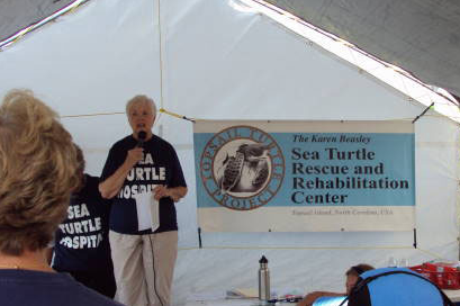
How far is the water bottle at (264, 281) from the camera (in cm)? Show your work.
Endpoints: (263, 255), (264, 301)
Real size ≈ 27.9 cm
Size in pixels = √((264 - 263)² + (301 - 255)²) = 46 px
Focal length ≈ 590 px
Depth = focal length · real size / size in pixels = 590 · 27.9 / 46 = 357.8 cm
